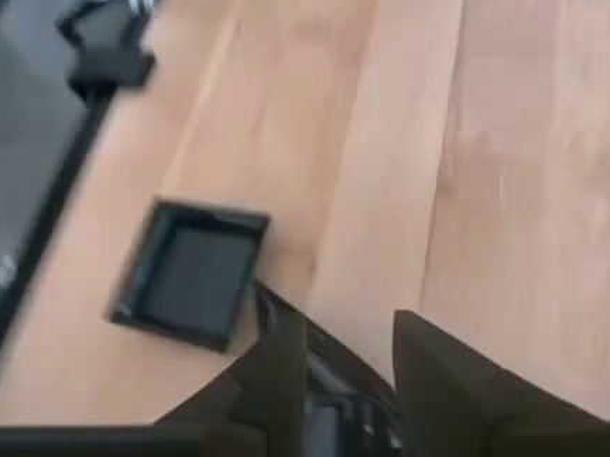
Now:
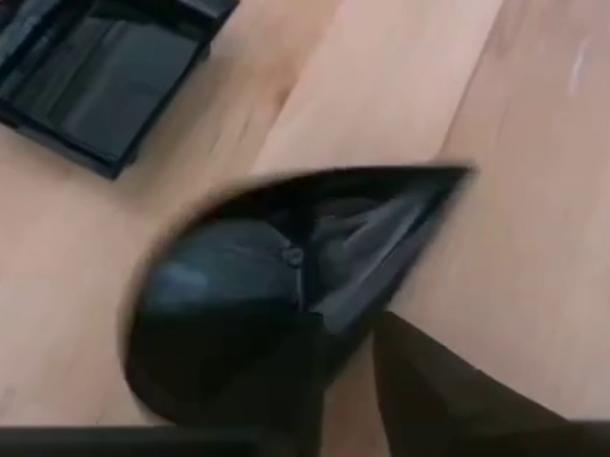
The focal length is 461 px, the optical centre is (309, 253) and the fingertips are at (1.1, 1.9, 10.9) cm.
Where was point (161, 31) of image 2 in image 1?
[232, 237]
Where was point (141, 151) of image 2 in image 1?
[236, 329]
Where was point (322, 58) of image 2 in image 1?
[333, 234]
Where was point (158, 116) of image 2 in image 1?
[240, 301]
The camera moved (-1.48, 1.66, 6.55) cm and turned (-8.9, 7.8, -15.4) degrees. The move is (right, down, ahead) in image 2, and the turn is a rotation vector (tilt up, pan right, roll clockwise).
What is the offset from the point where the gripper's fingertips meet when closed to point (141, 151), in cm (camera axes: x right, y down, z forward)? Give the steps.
Match in image 1: (236, 329)
Lens distortion: small
Without the rotation = (236, 329) rotated by (8.9, -7.8, 15.4) degrees = (163, 228)
Shift in y = 228 - 151 = 77 px
Pixels from centre = 228 - 253 = -25 px
Depth = (focal length · move down - pixels from centre · move ahead) / shift = (461 · 1.66 - (-25) · 6.55) / 77 = (765.26 - (-163.75)) / 77 = 929.01 / 77 = 12.1 cm
Right of the camera = (x - centre x) · depth / focal length = (141 - 309) · 12.1 / 461 = -4.4 cm
Down from the camera = (y - centre y) · depth / focal length = (151 - 253) · 12.1 / 461 = -2.7 cm
From the fingertips = (right, down, depth) - fingertips = (-4.4, -2.7, 12.1) - (1.1, 1.9, 10.9) = (-5.5, -4.6, 1.2) cm
Would closing now pinch that exact spot? no
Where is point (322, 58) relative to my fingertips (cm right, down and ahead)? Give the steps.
Match in image 1: (333, 234)
Lens distortion: small
Without the rotation = (333, 234) rotated by (8.9, -7.8, 15.4) degrees = (285, 161)
Shift in y = 161 - 58 = 103 px
Pixels from centre = 161 - 253 = -92 px
Depth = (focal length · move down - pixels from centre · move ahead) / shift = (461 · 1.66 - (-92) · 6.55) / 103 = (765.26 - (-602.6)) / 103 = 1367.86 / 103 = 13.3 cm
Right of the camera = (x - centre x) · depth / focal length = (322 - 309) · 13.3 / 461 = 0.4 cm
Down from the camera = (y - centre y) · depth / focal length = (58 - 253) · 13.3 / 461 = -5.6 cm
From the fingertips = (right, down, depth) - fingertips = (0.4, -5.6, 13.3) - (1.1, 1.9, 10.9) = (-0.7, -7.5, 2.4) cm
Would closing now pinch that exact spot? no
